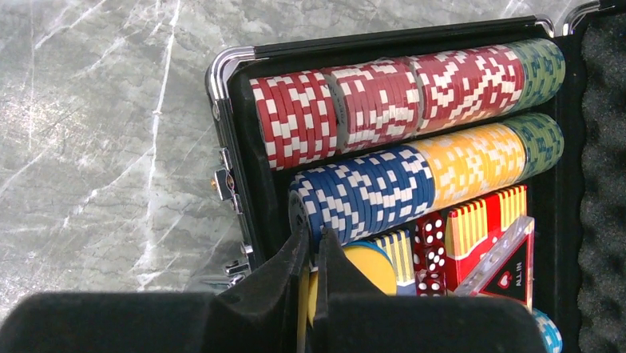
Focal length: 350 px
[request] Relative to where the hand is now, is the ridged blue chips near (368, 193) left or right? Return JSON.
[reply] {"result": "right"}
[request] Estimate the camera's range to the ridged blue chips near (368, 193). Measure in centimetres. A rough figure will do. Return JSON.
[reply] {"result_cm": 16}
